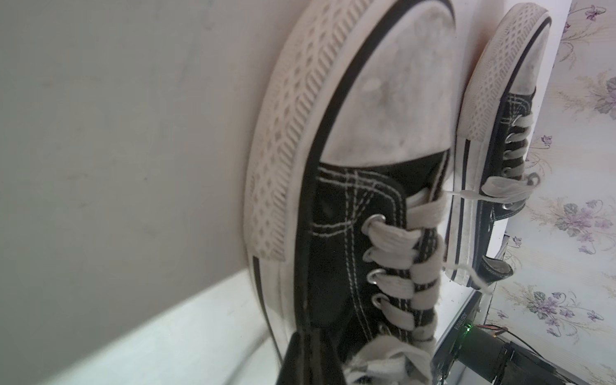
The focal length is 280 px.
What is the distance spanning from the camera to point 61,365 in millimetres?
76

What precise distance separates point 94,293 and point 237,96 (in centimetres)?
6.5

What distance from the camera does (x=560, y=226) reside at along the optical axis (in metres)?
0.597

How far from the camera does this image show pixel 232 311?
0.371ft

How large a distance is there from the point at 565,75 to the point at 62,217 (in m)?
0.758

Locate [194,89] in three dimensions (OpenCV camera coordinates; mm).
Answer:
(-31, -27, 77)

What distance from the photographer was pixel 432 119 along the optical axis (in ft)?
0.307

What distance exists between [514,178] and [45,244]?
0.979ft

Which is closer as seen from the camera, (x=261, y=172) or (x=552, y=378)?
(x=261, y=172)

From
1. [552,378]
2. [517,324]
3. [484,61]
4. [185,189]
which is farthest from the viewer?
[517,324]

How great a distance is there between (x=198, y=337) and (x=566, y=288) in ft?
2.725

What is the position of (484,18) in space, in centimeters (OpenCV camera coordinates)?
(13.3, -12.3, 20.2)

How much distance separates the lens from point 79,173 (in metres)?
0.065

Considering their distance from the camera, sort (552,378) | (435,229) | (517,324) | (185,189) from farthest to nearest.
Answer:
(517,324), (552,378), (435,229), (185,189)

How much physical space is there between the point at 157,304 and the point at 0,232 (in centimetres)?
4.3

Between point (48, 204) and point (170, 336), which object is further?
point (170, 336)

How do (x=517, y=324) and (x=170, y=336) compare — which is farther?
(x=517, y=324)

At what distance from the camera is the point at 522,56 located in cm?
18.5

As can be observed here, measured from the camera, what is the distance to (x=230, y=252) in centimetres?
10.4

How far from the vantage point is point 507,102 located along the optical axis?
0.198 meters

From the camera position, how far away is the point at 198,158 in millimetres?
84

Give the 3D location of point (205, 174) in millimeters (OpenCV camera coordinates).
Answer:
(-32, -5, 87)

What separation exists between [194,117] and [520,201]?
279 millimetres
